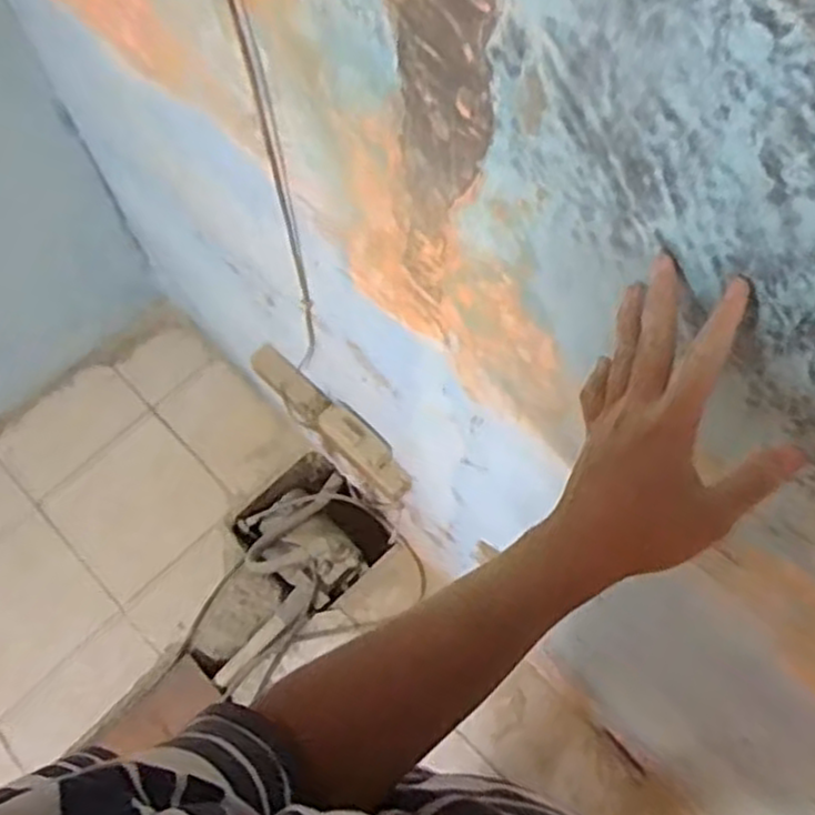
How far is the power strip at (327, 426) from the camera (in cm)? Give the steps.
Endpoints: (256, 350), (406, 493)
Real span ≈ 33.5 cm
Apparent span = √((406 - 256)² + (493 - 350)²) = 207 px
Focal length ≈ 830 px
Distance from the camera = focal length · real span / apparent span = 830 · 33.5 / 207 = 134.3 cm
